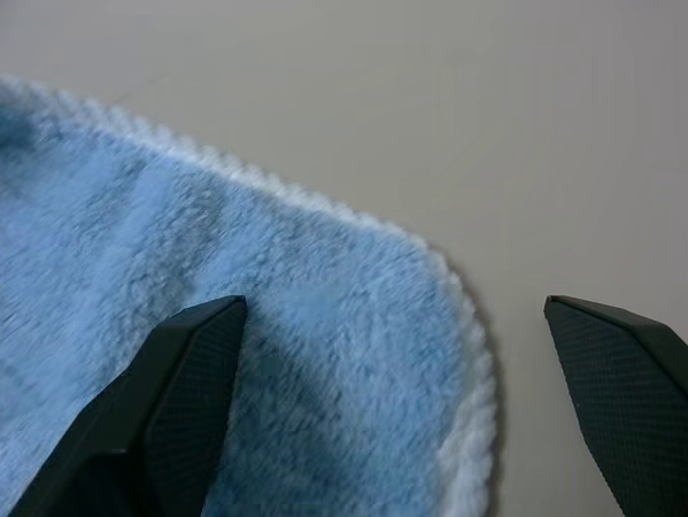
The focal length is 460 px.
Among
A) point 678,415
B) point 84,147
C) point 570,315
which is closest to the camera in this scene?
point 678,415

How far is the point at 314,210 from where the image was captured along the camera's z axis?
0.109 m

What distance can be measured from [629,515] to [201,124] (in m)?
0.131

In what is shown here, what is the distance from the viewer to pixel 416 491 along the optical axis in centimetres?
7.9

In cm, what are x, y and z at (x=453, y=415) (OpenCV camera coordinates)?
(2.0, 2.9, 8.4)

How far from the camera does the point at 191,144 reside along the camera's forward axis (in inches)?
4.69

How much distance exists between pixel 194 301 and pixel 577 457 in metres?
0.081

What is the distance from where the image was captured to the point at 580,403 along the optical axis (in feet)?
0.263

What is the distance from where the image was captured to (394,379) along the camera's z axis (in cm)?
8.8

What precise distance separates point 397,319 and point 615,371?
0.039m

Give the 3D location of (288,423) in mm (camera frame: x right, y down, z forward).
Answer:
(-10, 30, 83)

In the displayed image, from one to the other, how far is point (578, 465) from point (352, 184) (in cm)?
7.9

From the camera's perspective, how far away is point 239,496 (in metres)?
0.079

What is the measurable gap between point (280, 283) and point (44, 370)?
49 millimetres

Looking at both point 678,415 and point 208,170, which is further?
point 208,170

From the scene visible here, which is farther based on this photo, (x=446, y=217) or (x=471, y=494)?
(x=446, y=217)

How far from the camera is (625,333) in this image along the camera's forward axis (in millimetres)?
71

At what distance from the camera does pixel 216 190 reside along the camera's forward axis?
0.354 ft

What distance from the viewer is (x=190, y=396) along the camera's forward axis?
2.70 inches

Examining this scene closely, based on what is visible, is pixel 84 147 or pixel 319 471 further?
pixel 84 147

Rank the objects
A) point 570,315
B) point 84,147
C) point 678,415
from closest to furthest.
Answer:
point 678,415, point 570,315, point 84,147

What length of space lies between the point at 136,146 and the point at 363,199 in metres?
0.059

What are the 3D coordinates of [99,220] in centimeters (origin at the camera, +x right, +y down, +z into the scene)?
(-5.6, -0.9, 10.4)
